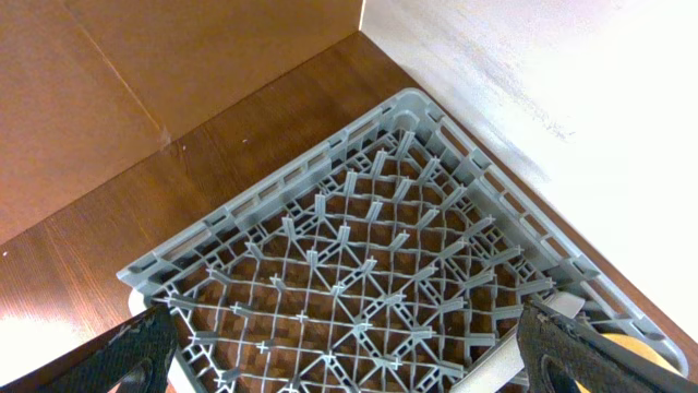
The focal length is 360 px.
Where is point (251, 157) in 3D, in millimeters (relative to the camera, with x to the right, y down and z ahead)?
(-160, -64, 573)

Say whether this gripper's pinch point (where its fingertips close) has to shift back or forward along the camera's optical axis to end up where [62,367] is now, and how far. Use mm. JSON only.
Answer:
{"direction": "back", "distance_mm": 29}

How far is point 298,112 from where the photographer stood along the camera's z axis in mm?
612

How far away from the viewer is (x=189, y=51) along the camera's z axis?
464 millimetres

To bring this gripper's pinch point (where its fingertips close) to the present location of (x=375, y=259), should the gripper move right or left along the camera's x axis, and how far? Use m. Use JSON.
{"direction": "right", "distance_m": 0.038}

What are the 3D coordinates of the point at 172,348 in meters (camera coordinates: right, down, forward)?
(-0.050, 0.042, 0.099)

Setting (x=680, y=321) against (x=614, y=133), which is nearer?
(x=614, y=133)

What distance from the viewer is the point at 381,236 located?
0.530 meters

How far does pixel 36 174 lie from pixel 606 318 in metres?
0.769

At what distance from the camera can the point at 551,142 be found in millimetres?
512

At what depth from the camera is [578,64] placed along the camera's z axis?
422mm

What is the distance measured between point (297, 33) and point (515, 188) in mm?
418

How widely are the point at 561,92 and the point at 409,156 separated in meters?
0.227

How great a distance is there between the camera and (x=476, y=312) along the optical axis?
0.499 m

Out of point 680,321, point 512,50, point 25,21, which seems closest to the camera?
point 25,21

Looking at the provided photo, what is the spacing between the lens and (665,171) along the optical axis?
0.412 m

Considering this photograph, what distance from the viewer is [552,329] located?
0.250 ft

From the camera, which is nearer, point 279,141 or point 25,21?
point 25,21

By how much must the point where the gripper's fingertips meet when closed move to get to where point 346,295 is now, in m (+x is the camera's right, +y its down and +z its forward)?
(-0.004, 0.102, 0.397)

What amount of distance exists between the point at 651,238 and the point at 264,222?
0.537m

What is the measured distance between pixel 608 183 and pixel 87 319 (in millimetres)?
725

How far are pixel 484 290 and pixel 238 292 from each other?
0.351 m

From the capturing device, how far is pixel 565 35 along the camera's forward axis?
1.358 feet

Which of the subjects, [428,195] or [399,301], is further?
[428,195]

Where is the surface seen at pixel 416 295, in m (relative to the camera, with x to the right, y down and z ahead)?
(0.093, 0.138, 0.501)

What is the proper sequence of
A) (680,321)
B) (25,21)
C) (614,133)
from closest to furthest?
(25,21) → (614,133) → (680,321)

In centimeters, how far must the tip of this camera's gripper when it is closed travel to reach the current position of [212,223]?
38.9
